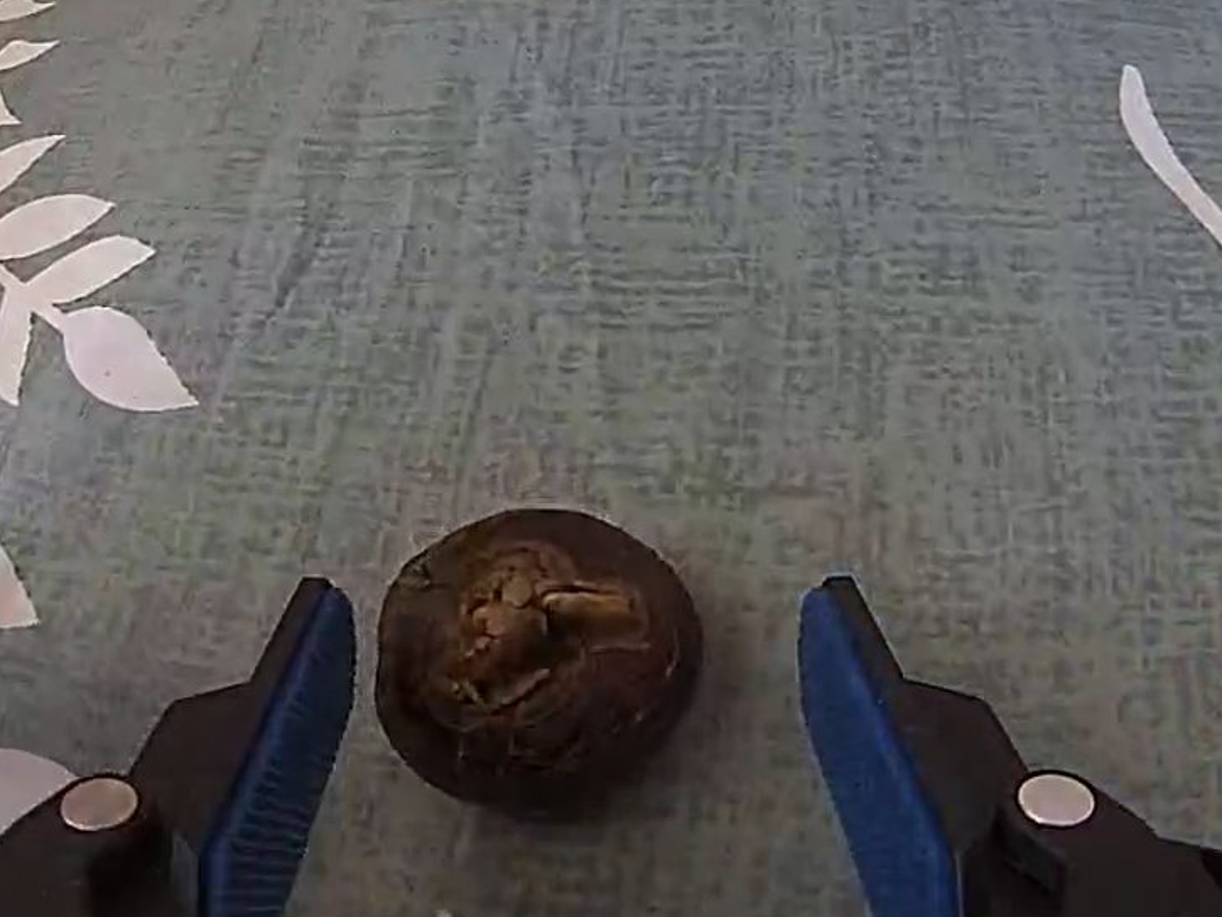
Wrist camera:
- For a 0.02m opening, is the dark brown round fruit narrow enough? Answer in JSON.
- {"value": false}
